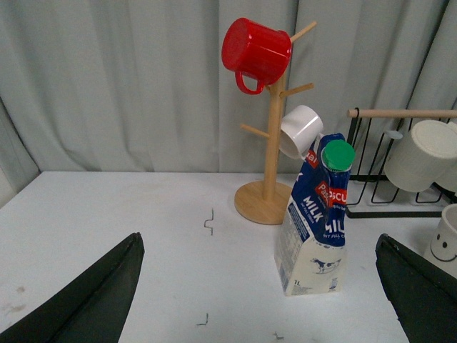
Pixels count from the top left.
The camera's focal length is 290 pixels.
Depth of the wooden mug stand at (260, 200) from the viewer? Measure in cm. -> About 53.1 cm from the camera.
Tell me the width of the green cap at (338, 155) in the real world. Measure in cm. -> Around 3.0 cm, I'd say.
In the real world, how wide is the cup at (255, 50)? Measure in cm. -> Best guess: 9.0 cm.
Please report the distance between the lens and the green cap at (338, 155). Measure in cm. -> It's roughly 28.0 cm from the lens.
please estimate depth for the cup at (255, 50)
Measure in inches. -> That's 13.9 in.
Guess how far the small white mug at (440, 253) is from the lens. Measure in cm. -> 38.1 cm.
